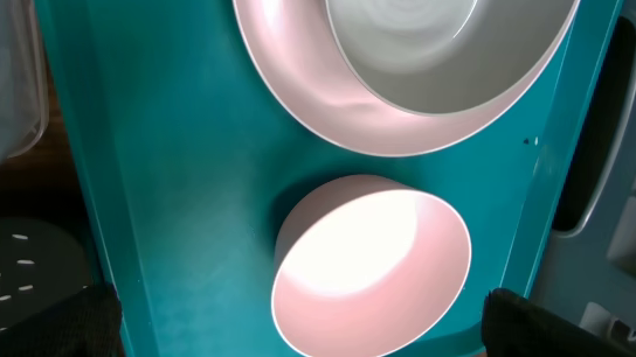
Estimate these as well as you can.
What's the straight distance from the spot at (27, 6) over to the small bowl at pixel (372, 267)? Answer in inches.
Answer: 9.4 in
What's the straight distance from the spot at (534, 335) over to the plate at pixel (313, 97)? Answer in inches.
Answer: 5.8 in
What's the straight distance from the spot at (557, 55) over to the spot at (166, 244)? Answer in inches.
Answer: 10.5 in
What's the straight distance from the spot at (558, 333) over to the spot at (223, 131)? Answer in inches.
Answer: 6.6 in
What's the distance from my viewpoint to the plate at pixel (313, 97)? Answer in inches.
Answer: 7.8 in
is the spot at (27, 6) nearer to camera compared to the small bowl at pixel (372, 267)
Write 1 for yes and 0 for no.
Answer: 1
